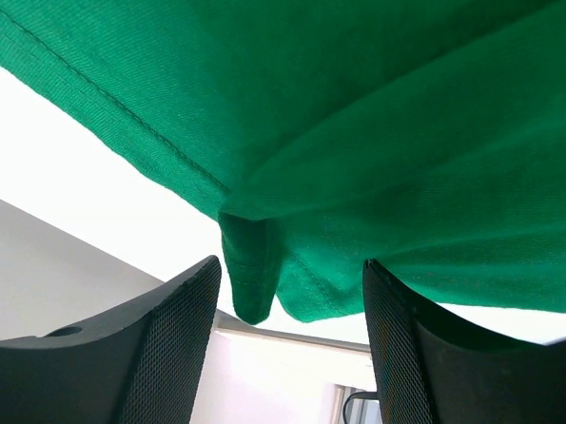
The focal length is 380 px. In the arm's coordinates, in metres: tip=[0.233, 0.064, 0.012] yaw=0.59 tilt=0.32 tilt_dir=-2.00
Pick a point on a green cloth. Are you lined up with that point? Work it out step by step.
Green cloth: pixel (380, 129)
Going straight down, the gripper lands at: (289, 260)
Gap right in the image ≈ 0.023 m
Gap up in the image ≈ 0.078 m
Image right, in the arm's axes = (cos(yaw), sin(yaw)) = (cos(0.59), sin(0.59)) = (0.831, 0.556)
Image up, in the arm's axes = (-sin(yaw), cos(yaw)) = (-0.556, 0.831)
Move = gap right × image right + gap up × image up = 0.023 × (0.831, 0.556) + 0.078 × (-0.556, 0.831) = (-0.024, 0.078) m
Goal = tip + move = (0.233, 0.064) + (-0.024, 0.078) = (0.209, 0.142) m
Length of the move = √((-0.024)² + 0.078²) = 0.082 m
Lined up (within 0.02 m)? 0.082 ≥ 0.02, so no
